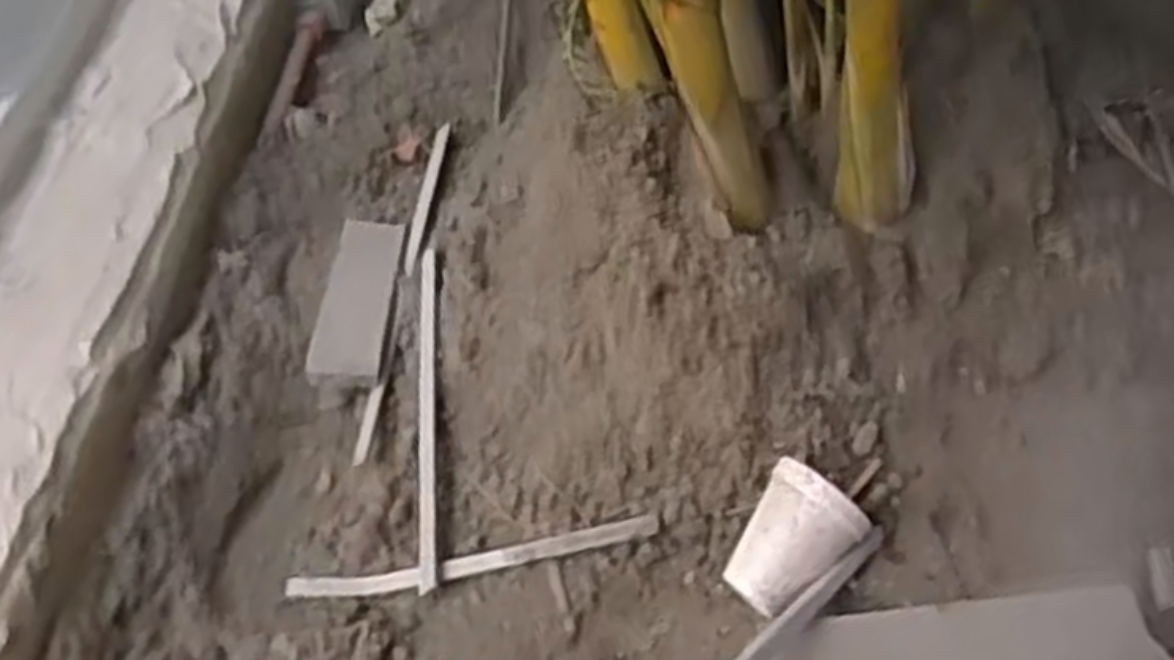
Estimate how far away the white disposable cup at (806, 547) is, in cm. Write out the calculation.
Edges: (833, 483), (736, 593)
True size ~ 10.1 cm
Size in the image = sqrt((833 - 736)**2 + (593 - 483)**2) = 147 px
Focal length ~ 1250 px
Depth = focal length * true size / size in the image = 1250 * 10.1 / 147 = 85.9 cm
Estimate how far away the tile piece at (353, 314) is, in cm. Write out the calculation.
Edges: (372, 221), (336, 381)
True size ~ 14.8 cm
Size in the image = sqrt((372 - 336)**2 + (381 - 221)**2) = 164 px
Depth = focal length * true size / size in the image = 1250 * 14.8 / 164 = 112.8 cm
